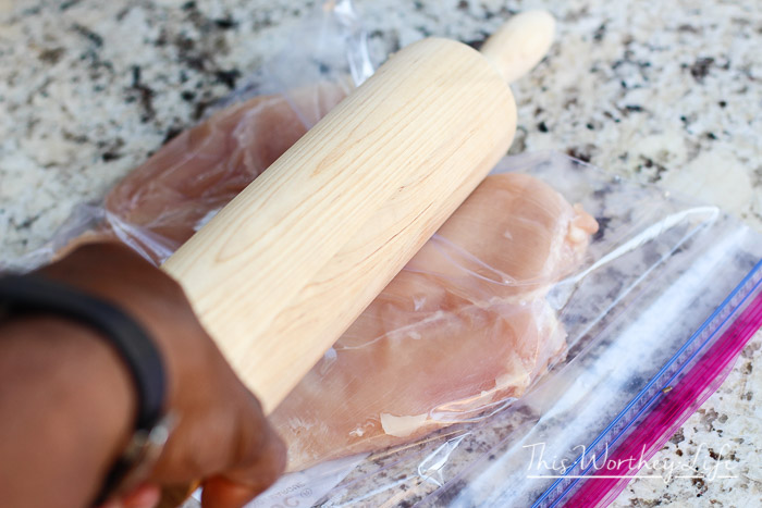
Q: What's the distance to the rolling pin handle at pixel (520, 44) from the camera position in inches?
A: 20.2
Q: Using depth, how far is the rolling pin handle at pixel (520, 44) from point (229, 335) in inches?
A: 10.1
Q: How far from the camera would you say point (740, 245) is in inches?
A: 20.0
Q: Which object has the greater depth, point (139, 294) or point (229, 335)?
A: point (229, 335)
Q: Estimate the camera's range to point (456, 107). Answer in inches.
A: 18.2
